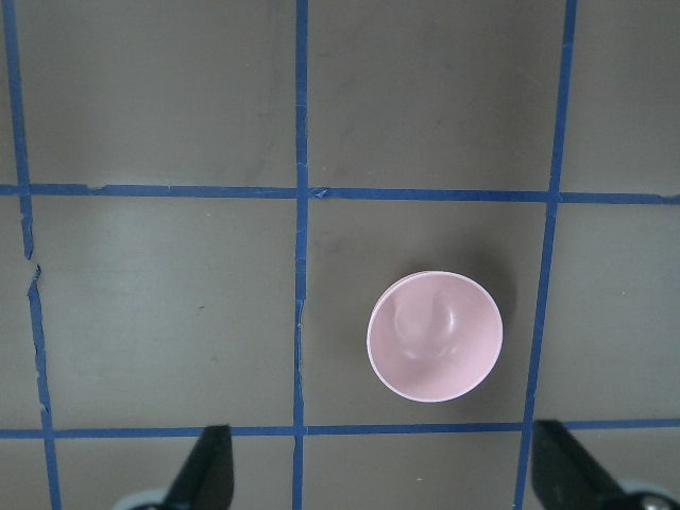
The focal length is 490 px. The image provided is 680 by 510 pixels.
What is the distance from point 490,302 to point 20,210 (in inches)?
16.45

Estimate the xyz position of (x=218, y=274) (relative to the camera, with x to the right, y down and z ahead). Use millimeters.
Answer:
(-113, 16, 455)

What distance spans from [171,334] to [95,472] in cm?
16.6

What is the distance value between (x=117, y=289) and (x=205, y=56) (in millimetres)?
222

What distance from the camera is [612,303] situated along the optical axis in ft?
1.597

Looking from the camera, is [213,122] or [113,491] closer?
[213,122]

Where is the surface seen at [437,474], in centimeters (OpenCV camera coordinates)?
(10.0, 22.6, 51.2)

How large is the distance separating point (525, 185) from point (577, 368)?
0.196m

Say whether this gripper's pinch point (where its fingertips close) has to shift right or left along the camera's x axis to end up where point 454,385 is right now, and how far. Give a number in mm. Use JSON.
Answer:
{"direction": "right", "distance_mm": 90}

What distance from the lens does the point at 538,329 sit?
0.488 m

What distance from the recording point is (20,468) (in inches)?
18.94

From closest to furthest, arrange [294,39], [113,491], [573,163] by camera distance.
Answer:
[294,39]
[573,163]
[113,491]

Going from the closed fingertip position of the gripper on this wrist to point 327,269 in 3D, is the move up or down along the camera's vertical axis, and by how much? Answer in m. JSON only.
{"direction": "up", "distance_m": 0.046}

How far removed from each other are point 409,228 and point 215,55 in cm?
22.8

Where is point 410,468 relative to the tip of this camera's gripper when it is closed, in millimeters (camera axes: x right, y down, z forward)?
(59, 160, 348)

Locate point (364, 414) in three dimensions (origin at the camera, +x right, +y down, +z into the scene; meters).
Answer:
(0.024, 0.158, 0.494)

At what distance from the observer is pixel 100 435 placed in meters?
0.480

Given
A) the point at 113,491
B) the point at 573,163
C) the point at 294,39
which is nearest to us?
the point at 294,39

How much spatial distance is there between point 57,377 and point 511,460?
0.459 metres

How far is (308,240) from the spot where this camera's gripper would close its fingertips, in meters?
0.306

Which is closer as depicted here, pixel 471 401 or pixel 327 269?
pixel 327 269

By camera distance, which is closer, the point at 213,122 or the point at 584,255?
the point at 213,122

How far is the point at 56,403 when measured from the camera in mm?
470

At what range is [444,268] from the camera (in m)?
0.470

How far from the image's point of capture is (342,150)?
0.441 meters

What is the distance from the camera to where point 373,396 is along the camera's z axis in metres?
0.491

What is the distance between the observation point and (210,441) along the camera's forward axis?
0.134 m
